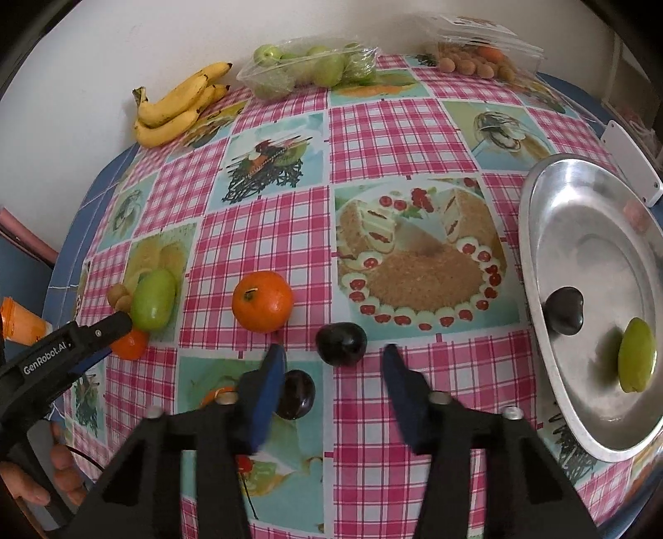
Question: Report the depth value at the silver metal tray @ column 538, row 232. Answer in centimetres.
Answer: 12.8 cm

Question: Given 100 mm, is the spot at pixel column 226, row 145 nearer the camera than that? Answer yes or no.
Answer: No

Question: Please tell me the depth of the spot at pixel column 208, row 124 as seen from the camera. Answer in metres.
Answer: 0.300 m

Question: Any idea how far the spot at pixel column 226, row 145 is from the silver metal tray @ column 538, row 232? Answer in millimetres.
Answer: 319 mm

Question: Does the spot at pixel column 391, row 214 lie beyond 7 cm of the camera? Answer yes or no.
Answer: Yes

